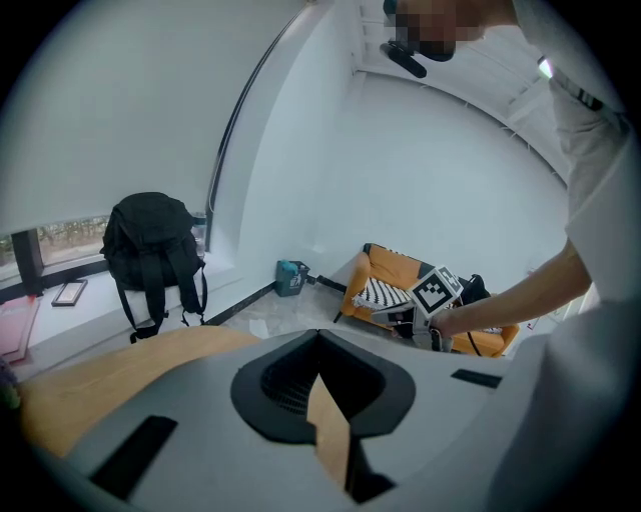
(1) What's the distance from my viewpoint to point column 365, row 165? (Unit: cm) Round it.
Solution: It's roughly 135 cm from the lens.
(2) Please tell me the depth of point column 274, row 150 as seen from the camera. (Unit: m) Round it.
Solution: Point column 274, row 150 sits about 0.70 m away.
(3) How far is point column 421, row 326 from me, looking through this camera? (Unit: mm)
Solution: The camera is 221 mm from point column 421, row 326.
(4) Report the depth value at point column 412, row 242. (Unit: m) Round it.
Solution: It's about 1.39 m away.
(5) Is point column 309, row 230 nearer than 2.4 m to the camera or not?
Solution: yes
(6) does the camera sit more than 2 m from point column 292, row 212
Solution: no
